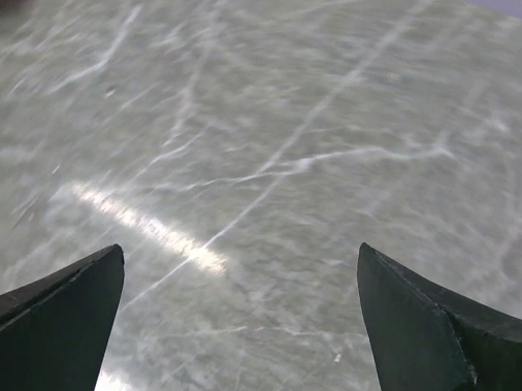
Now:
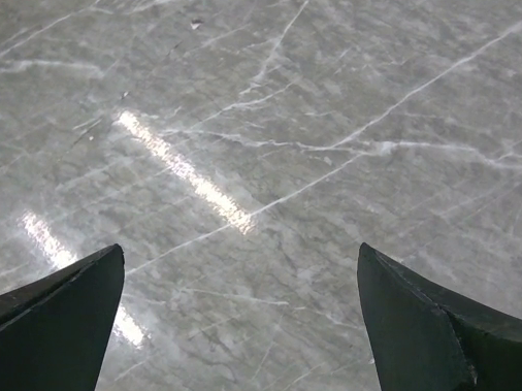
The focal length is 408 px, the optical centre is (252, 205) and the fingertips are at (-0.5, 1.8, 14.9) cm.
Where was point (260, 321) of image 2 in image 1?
[225, 350]
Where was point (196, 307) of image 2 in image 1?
[163, 353]
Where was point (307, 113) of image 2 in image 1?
[228, 149]
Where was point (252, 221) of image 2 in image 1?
[198, 259]
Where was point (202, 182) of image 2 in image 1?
[145, 233]
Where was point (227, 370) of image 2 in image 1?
out of view
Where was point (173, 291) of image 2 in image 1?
[138, 343]
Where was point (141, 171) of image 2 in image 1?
[85, 237]
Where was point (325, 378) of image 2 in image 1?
[296, 388]
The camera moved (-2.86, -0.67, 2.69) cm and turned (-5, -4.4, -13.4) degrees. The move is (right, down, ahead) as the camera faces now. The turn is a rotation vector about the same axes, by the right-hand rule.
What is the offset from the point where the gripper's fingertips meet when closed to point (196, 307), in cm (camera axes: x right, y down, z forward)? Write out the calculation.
In image 1: (163, 353)
Lens distortion: small, but the parallax is too slight for a reliable depth
Depth ≈ 35.0 cm
Right of the camera = (x - centre x) · depth / focal length = (196 - 252) · 35.0 / 408 = -4.8 cm
Down from the camera = (y - centre y) · depth / focal length = (307 - 205) · 35.0 / 408 = 8.8 cm
Offset = (right, down, depth) - fingertips = (-4.8, 8.8, 35.0) - (-0.5, 1.8, 14.9) = (-4.3, 7.0, 20.1) cm
Between the fingers? no
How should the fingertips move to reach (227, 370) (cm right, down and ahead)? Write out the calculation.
In image 1: out of view, so can't triangulate
Depth ≈ 33.5 cm
Right of the camera ≈ -2.1 cm
Down from the camera ≈ 13.7 cm
Offset = (right, down, depth) - fingertips = (-2.1, 13.7, 33.5) - (-0.5, 1.8, 14.9) = (-1.6, 11.9, 18.6) cm
Between the fingers? no
